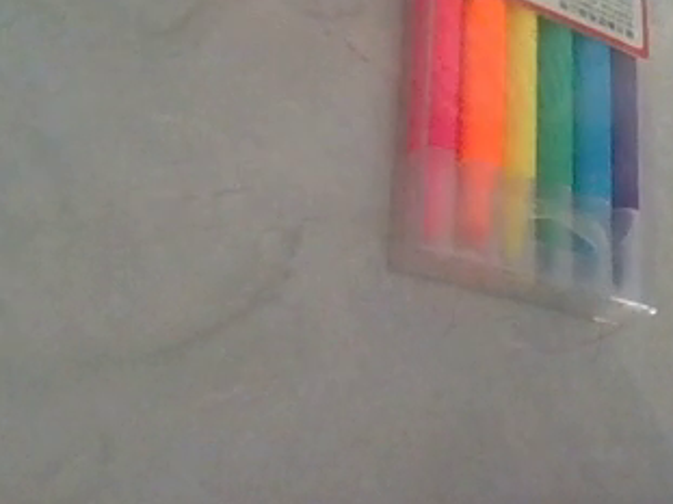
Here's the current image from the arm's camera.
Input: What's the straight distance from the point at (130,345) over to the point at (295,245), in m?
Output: 0.06 meters
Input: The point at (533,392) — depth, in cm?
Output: 27 centimeters
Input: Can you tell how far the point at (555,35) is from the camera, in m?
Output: 0.31 meters
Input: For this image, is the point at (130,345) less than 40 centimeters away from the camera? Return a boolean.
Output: true
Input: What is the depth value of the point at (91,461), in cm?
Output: 21 centimeters
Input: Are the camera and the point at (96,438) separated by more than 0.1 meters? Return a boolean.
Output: true
